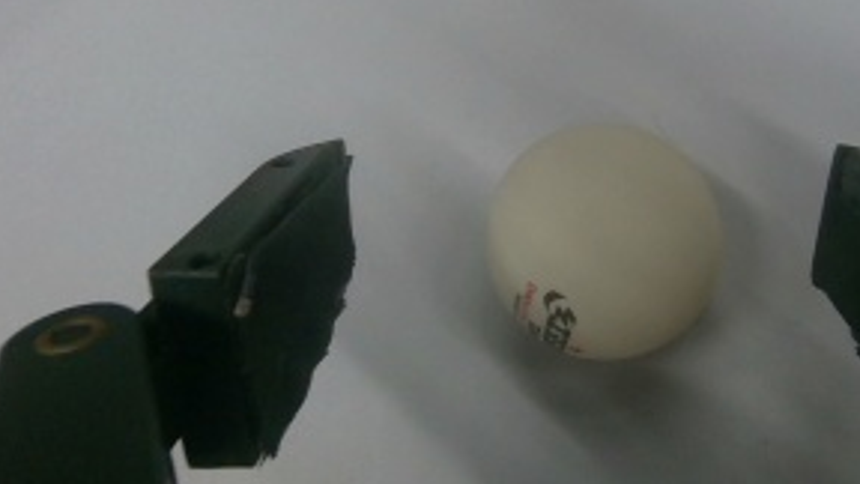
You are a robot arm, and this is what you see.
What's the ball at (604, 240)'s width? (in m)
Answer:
Around 0.037 metres
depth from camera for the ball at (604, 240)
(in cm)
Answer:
Around 9.7 centimetres
